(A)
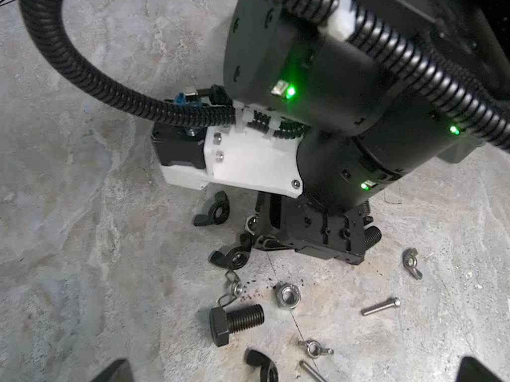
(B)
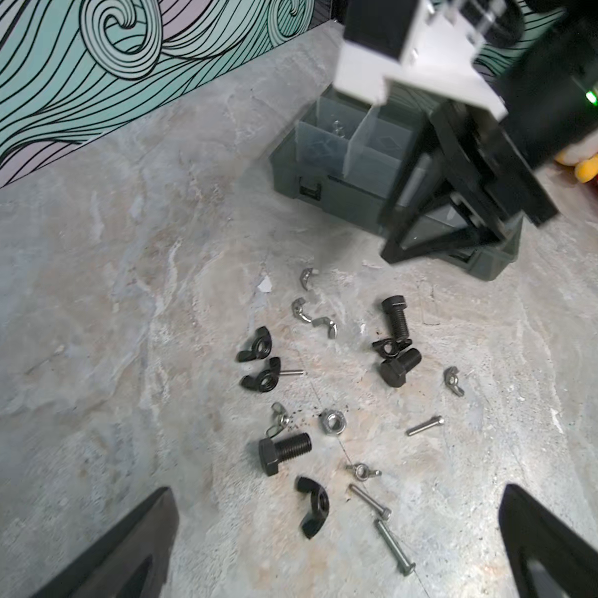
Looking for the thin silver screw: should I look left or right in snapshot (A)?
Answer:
right
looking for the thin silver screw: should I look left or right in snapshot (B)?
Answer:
right
